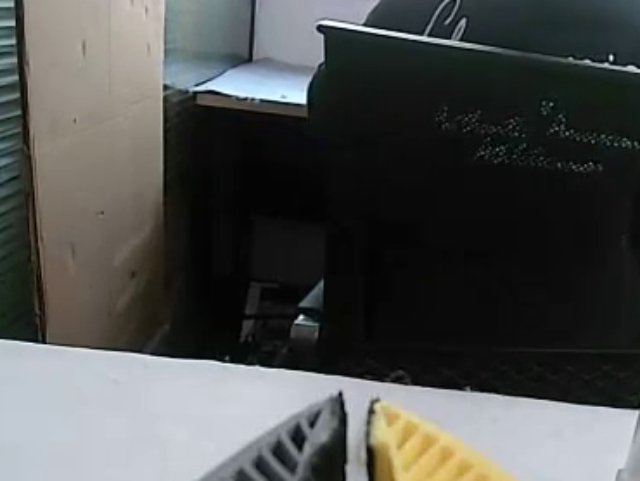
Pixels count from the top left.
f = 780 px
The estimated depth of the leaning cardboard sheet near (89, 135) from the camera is 46.5 in.
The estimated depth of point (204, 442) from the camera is 17.4 in.
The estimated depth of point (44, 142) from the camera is 41.6 in.
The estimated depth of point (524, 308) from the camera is 28.2 in.
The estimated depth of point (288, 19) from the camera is 82.4 in.
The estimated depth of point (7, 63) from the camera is 39.8 in.
